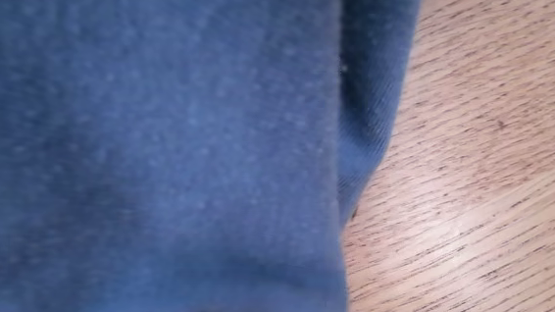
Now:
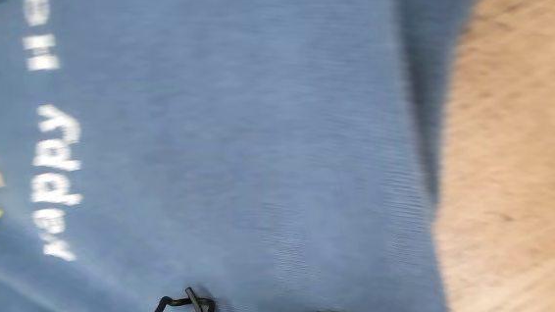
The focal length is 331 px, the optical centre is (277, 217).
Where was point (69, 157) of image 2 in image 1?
out of view
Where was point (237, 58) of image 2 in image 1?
out of view
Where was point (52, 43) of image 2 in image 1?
out of view
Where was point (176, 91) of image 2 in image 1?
out of view
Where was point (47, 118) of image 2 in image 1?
out of view
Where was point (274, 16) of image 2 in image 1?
out of view
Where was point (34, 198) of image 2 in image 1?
out of view
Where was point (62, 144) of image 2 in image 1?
out of view
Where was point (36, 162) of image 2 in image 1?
out of view
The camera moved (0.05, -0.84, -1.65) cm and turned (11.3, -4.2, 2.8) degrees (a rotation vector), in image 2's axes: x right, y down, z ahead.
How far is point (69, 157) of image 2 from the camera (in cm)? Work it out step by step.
Same point in image 1: out of view, so can't triangulate
Depth ≈ 10.9 cm
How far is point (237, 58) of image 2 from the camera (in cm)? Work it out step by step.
Same point in image 1: out of view, so can't triangulate
Depth ≈ 9.3 cm
